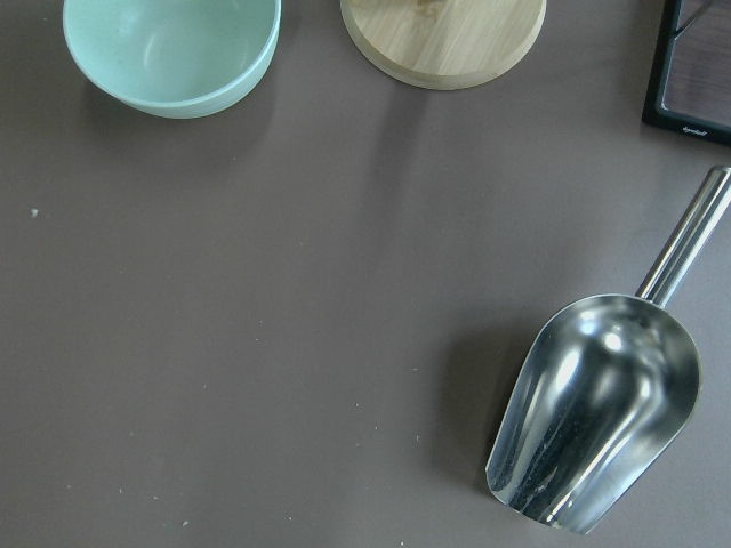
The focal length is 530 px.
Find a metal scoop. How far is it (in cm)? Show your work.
Pixel: (605, 393)
Edges: (578, 301), (694, 405)
Apparent span = sqrt((694 - 578)^2 + (405 - 301)^2) = 156 px
Physical span: about 8.6 cm
Distance from the camera = focal length * physical span / apparent span = 530 * 8.6 / 156 = 29.2 cm
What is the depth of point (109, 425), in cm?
33.5
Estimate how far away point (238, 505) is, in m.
0.326
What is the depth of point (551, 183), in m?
0.363
